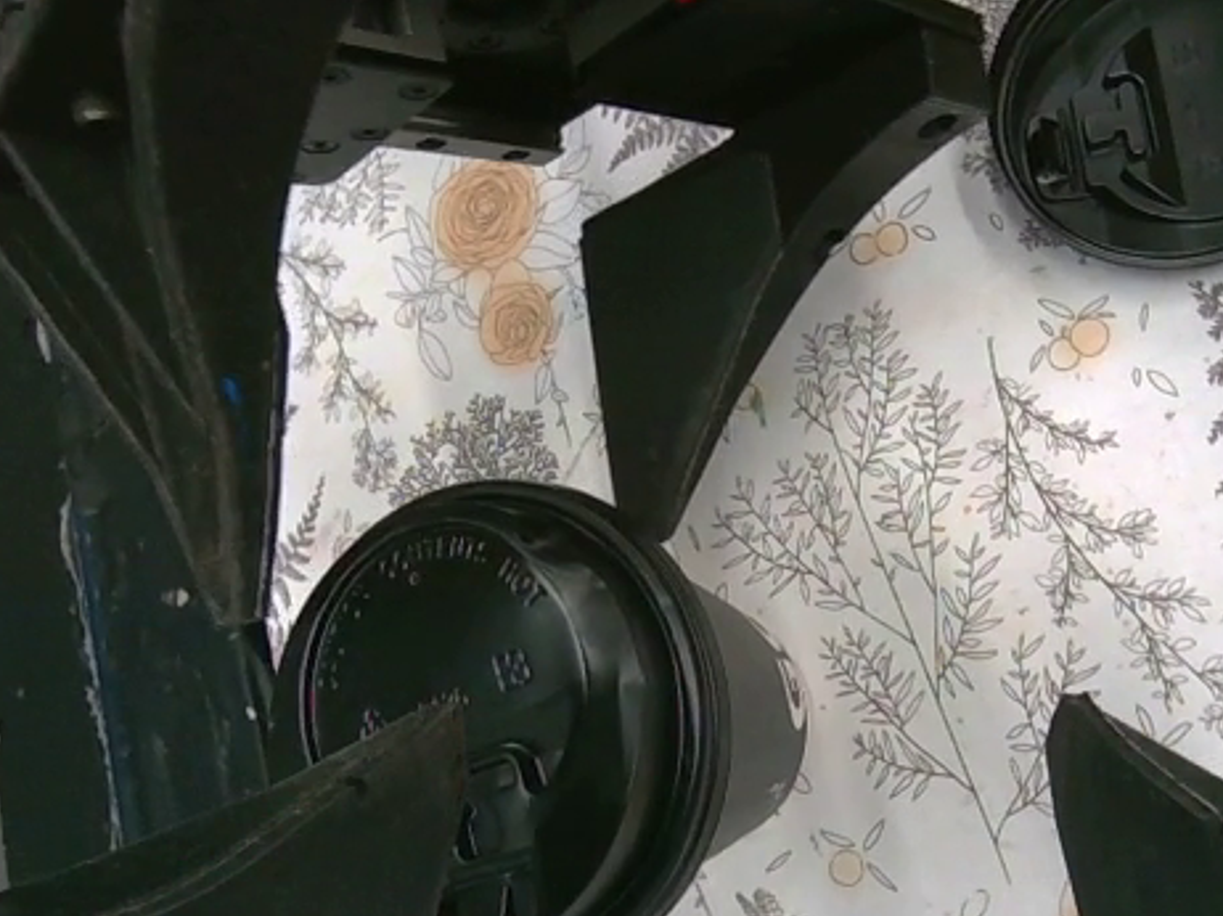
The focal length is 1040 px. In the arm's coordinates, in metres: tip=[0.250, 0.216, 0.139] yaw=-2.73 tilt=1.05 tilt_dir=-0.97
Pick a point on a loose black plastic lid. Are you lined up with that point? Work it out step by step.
Loose black plastic lid: pixel (1189, 96)
Going straight down, the gripper lands at: (915, 741)
Error right in the picture ≈ 0.074 m
Error up in the picture ≈ 0.160 m
Picture right, in the arm's axes = (cos(yaw), sin(yaw)) = (cos(-2.73), sin(-2.73)) = (-0.916, -0.400)
Picture up, in the arm's axes = (-sin(yaw), cos(yaw)) = (0.400, -0.916)
Move = error right · picture right + error up · picture up = 0.074 · (-0.916, -0.400) + 0.160 · (0.400, -0.916) = (-0.004, -0.176) m
Goal = tip + move = (0.250, 0.216) + (-0.004, -0.176) = (0.246, 0.040) m
Distance to move = √((-0.004)² + (-0.176)²) = 0.176 m
Lined up (within 0.02 m)? 0.176 ≥ 0.02, so no
